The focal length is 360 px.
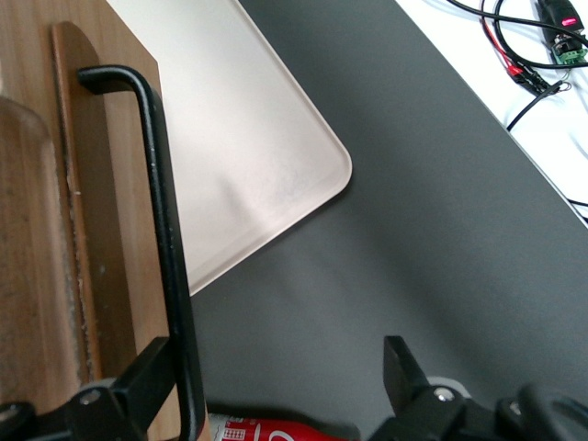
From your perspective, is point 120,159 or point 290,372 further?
point 290,372

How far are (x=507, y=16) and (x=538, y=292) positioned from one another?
318 mm

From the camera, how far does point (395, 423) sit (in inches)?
3.09

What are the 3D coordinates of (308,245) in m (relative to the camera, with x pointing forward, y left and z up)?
(0.404, -0.011, -0.028)

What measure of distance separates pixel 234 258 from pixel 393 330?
19.6 centimetres

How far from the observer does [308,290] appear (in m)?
0.40

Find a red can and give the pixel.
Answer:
(277, 430)

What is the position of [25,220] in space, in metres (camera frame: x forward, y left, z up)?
(0.127, 0.099, 0.000)

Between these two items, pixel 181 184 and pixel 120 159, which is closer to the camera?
pixel 120 159

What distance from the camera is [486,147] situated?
1.309 ft

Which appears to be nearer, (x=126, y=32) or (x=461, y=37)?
(x=126, y=32)

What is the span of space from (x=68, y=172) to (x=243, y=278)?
0.919 feet

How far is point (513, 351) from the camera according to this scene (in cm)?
38.6

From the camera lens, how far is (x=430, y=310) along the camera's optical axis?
15.49 inches

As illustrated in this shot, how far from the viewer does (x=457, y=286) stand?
1.289ft

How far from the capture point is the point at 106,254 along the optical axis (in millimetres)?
153

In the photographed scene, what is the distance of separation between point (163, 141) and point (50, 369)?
0.309ft

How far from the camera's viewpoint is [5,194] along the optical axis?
0.12 m
